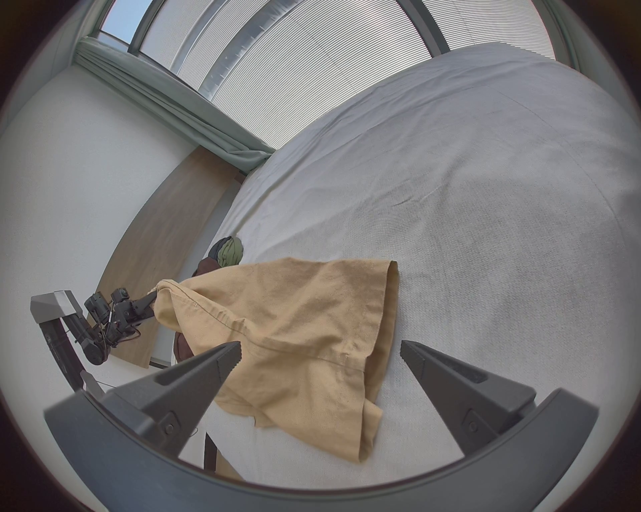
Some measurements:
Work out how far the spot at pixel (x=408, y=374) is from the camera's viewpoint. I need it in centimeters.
Estimated at 12.0cm.

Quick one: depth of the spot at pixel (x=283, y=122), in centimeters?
The depth is 98.8cm.

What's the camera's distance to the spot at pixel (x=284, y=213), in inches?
The depth is 17.2in.

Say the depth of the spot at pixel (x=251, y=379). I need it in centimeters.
The spot at pixel (x=251, y=379) sits about 15.4cm away.

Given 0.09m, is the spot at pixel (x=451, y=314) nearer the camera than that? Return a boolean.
False

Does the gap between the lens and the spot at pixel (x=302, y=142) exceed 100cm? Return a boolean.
False

